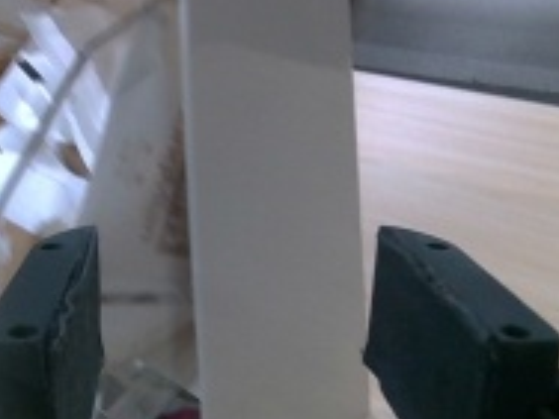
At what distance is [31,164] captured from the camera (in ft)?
0.492

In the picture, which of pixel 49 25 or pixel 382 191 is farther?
pixel 382 191

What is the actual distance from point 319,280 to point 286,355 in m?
0.029

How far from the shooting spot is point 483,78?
6.193ft

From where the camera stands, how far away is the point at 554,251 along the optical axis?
39.8 cm

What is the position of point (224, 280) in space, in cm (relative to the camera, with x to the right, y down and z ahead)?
(-1.6, 2.0, 18.4)

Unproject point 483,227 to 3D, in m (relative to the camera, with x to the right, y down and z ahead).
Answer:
(0.123, 0.012, 0.421)

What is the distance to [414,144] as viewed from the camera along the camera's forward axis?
497mm

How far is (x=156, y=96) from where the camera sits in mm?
151

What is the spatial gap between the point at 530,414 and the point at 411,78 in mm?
2012

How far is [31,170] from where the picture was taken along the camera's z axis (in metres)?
0.147

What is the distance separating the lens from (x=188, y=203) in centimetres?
16.3

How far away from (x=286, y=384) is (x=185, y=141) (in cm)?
12.0

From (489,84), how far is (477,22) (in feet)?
0.569

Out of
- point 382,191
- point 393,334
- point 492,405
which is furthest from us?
point 382,191

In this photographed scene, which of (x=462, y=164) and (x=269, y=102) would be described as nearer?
(x=269, y=102)

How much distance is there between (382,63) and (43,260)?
2048mm

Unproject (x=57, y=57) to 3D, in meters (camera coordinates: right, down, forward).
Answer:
(-0.059, -0.041, 0.167)

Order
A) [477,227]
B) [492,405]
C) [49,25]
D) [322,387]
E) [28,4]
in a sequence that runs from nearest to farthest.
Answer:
[492,405] < [49,25] < [28,4] < [322,387] < [477,227]

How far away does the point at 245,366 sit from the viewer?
0.684 feet

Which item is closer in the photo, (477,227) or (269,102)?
(269,102)

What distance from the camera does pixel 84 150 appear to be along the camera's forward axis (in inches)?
6.36

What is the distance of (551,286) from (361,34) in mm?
1764
